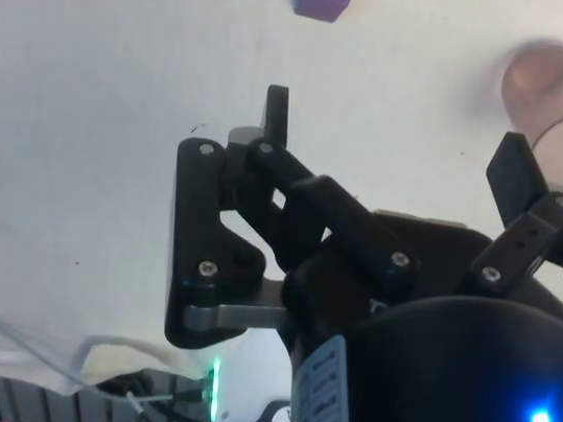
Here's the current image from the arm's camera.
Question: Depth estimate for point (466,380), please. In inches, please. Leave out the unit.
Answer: 4.1

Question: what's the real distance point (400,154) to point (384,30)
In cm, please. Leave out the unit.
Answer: 11.5

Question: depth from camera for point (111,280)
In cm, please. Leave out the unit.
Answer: 64.5

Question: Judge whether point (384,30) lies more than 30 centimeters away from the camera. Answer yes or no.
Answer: yes

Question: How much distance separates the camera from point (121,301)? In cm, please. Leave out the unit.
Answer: 66.8

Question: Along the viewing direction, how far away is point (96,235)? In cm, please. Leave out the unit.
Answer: 60.1

